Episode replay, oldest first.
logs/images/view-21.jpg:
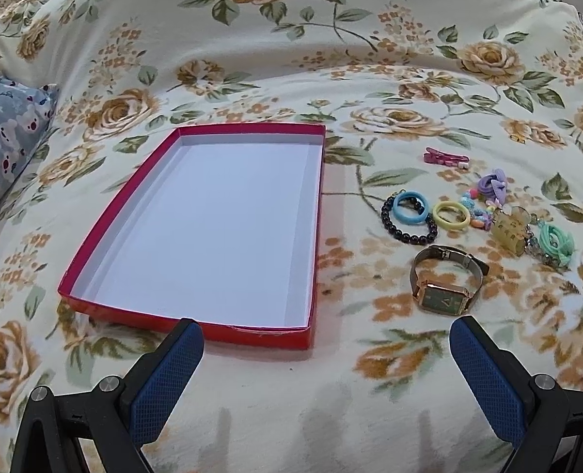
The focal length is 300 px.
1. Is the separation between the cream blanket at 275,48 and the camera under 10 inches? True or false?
false
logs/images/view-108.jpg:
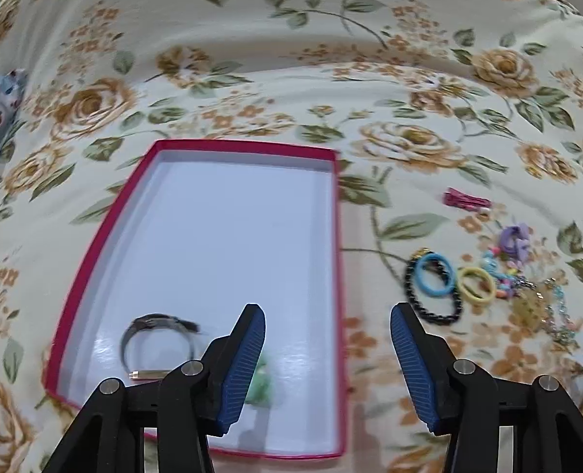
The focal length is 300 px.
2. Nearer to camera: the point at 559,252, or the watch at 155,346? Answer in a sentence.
The watch at 155,346 is closer.
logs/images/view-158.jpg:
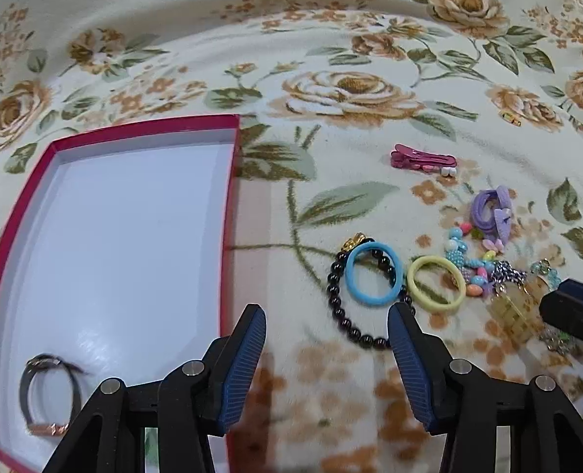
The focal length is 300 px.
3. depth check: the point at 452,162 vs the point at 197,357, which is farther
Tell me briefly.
Probably the point at 452,162.
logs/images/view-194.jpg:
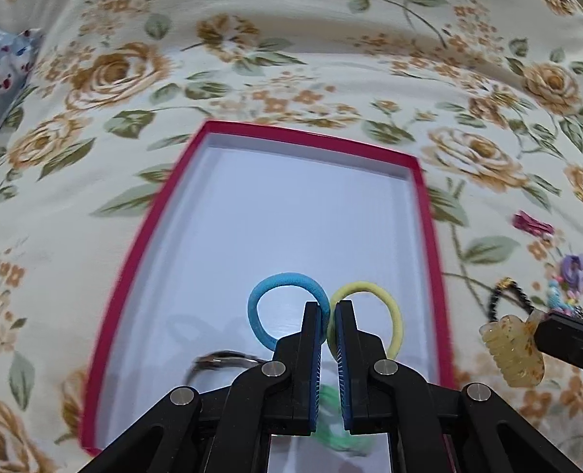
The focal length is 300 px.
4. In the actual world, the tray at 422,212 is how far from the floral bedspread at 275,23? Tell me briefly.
Roughly 14.7 inches in a straight line.
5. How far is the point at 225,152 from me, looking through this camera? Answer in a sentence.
The camera is 11.1 inches from the point at 225,152.
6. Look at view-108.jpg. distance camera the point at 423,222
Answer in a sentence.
Its depth is about 11.1 inches.
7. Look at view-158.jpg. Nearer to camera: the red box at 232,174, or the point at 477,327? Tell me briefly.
The point at 477,327, it seems.
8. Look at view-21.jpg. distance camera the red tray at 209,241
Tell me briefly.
Maybe 10.3 inches.
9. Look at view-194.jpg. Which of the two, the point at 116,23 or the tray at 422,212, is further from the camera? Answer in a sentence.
The more distant is the point at 116,23.
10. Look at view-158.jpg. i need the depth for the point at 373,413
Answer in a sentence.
It's about 5.1 inches away.
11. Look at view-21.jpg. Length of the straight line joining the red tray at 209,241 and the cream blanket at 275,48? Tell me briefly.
Looks like 18.5 inches.
